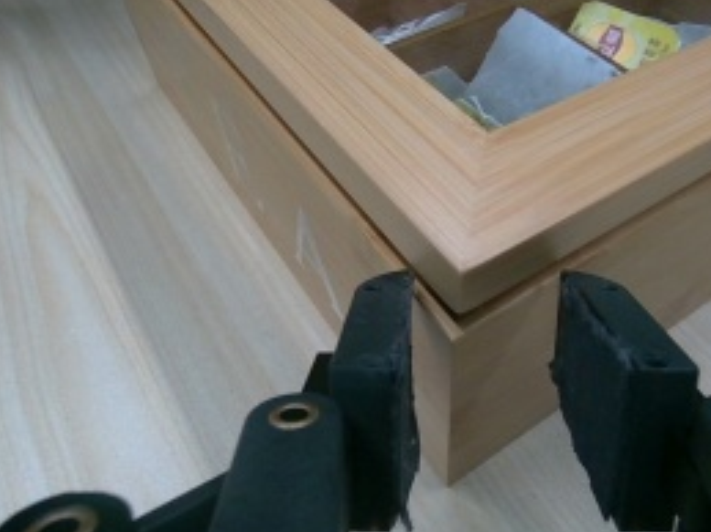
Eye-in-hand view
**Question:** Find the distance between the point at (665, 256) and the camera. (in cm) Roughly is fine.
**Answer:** 12 cm

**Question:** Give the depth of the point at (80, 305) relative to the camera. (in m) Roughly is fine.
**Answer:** 0.21 m

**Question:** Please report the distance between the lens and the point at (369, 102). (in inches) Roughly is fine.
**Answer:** 4 in

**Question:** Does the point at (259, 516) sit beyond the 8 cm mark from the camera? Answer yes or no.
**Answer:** no

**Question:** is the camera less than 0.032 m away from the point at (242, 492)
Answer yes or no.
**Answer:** no

